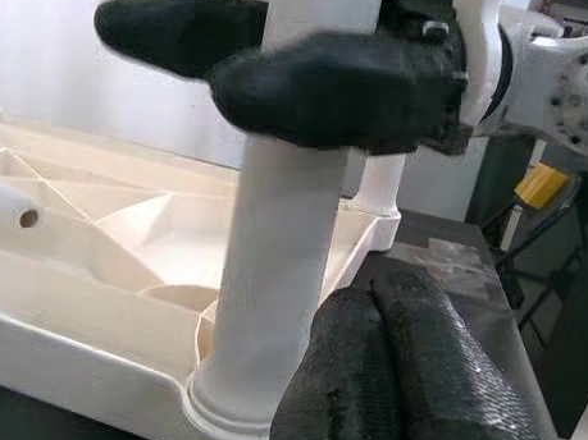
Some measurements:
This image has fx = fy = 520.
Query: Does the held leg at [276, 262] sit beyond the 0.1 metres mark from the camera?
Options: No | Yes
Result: Yes
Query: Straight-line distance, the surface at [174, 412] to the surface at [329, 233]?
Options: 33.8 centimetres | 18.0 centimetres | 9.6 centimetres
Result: 9.6 centimetres
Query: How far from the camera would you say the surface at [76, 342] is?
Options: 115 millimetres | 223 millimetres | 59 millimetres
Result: 223 millimetres
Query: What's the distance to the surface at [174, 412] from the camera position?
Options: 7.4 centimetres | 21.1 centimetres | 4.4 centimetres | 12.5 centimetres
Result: 21.1 centimetres
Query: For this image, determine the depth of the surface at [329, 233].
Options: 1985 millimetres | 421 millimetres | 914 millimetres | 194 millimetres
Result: 194 millimetres
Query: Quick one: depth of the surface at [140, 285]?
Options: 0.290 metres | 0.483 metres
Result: 0.290 metres
